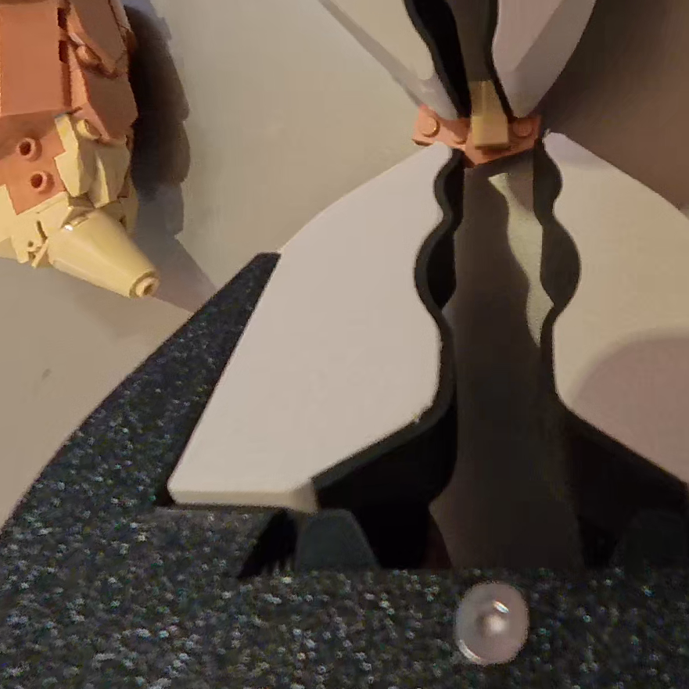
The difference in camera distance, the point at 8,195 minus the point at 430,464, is 8.0 cm.
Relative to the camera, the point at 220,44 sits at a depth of 17.0 cm.
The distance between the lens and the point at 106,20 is 15.7 cm.
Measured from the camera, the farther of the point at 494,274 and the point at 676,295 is the point at 494,274.
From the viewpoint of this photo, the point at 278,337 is 8.7 cm away.
